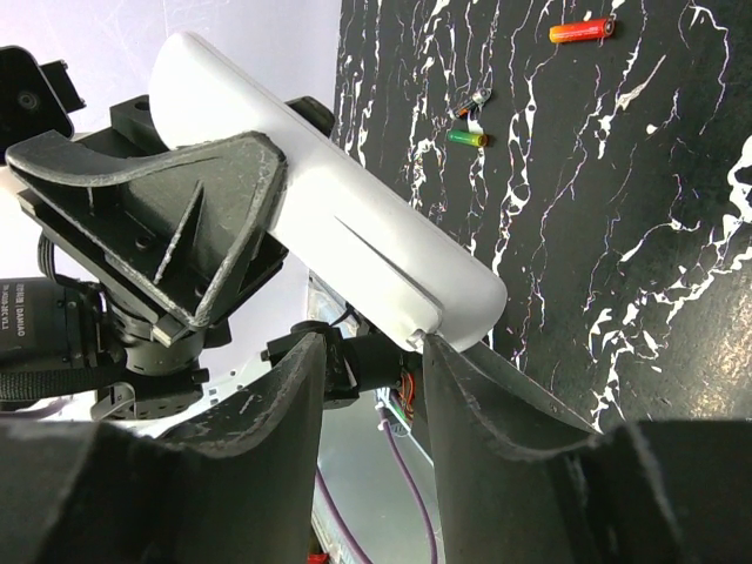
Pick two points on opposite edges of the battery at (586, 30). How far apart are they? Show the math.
Actual size: about 4.2 cm
Endpoints: (549, 37), (613, 25)
Size in the image = sqrt((613 - 549)^2 + (37 - 25)^2) = 65 px
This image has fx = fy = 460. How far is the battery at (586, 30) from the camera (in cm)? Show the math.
Depth = focal length * actual size / size in the image = 460 * 4.2 / 65 = 29.7 cm
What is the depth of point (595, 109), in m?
0.295
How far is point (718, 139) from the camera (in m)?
0.235
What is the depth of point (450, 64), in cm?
41.7
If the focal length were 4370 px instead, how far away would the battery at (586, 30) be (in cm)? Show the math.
Depth = focal length * actual size / size in the image = 4370 * 4.2 / 65 = 282.4 cm
